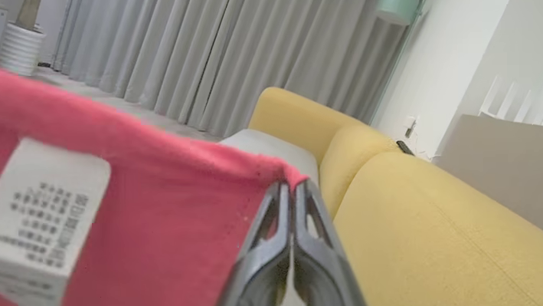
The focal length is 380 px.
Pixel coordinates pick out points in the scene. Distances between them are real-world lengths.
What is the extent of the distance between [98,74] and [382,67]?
255.4cm

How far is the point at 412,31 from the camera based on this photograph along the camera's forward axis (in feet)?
10.053

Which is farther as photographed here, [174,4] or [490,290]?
[174,4]

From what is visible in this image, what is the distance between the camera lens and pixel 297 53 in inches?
130.23

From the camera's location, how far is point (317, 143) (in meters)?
2.535

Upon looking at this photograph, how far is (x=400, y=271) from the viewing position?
1.861 feet

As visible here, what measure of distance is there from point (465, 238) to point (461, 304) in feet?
0.408

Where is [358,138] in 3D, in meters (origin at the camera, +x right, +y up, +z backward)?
(0.384, 0.064, -1.643)

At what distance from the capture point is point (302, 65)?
10.886 ft

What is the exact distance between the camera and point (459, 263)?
1.505ft

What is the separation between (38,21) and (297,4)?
2.134 metres

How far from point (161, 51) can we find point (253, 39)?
0.833m

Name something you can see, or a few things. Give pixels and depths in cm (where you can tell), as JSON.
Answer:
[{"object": "white care label", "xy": [34, 222]}, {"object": "yellow sofa", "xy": [486, 284], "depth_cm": 39.4}]

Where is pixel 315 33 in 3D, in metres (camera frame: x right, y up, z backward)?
(0.386, 1.031, -3.267)

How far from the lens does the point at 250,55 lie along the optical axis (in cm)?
335.9

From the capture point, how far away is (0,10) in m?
2.423

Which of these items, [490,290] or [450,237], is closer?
[490,290]

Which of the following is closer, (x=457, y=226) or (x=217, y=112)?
(x=457, y=226)
